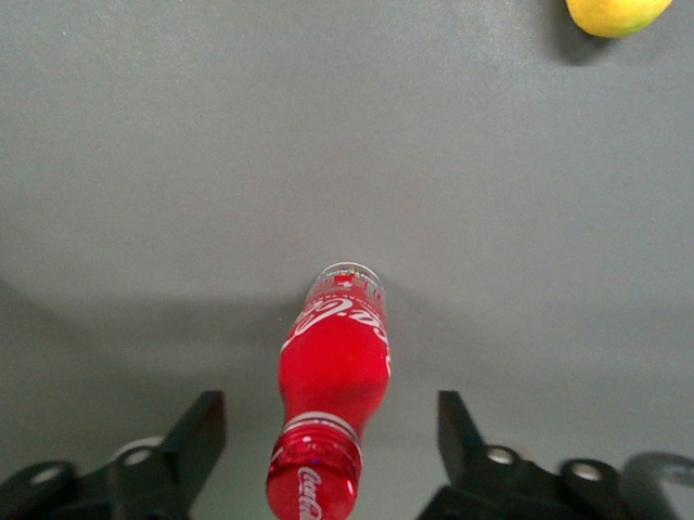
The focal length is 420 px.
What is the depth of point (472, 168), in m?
0.28
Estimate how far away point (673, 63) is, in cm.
26.4
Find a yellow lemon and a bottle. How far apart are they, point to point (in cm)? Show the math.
Yellow lemon: at (611, 18), depth ~ 23.0 cm
Bottle: at (333, 373), depth ~ 15.7 cm
Gap across the image ~ 23.3 cm
Depth gap = 23.0 - 15.7 = 7.3 cm
Total distance = sqrt(gap across the image**2 + depth gap**2) = sqrt(23.3**2 + 7.3**2) = 24.4 cm
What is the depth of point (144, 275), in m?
0.30
